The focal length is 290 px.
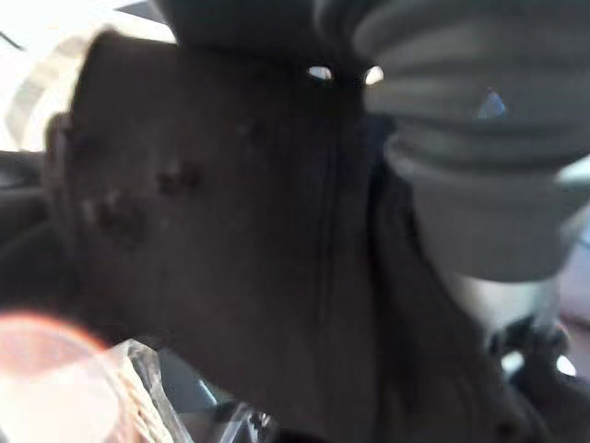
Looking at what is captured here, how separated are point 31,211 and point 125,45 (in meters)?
0.053

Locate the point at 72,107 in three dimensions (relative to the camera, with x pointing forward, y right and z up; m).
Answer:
(0.075, -0.060, 0.034)

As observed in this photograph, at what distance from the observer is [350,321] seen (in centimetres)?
7.6

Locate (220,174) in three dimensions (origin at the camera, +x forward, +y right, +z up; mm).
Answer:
(81, -23, 18)

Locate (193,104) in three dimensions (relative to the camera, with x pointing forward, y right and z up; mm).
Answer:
(77, -29, 36)

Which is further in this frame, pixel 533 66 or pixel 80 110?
pixel 80 110

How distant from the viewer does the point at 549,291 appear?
2.63 inches

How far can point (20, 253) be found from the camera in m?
0.080

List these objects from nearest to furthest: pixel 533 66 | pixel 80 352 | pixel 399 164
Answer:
pixel 533 66 → pixel 399 164 → pixel 80 352

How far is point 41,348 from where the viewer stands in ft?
0.277

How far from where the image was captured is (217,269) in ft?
0.247

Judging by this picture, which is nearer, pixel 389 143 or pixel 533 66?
pixel 533 66

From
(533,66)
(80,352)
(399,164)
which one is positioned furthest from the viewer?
(80,352)

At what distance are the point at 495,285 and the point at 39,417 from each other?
0.191 metres

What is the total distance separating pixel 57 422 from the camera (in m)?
0.138

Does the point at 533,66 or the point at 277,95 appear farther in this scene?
the point at 277,95

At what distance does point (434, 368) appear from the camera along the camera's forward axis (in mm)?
75

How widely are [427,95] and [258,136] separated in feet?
0.148

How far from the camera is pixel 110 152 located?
76 mm

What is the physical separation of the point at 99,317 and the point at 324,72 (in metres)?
0.092

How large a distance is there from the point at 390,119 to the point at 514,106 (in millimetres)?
27

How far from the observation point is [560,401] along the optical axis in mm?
78

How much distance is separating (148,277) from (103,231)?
0.017 meters
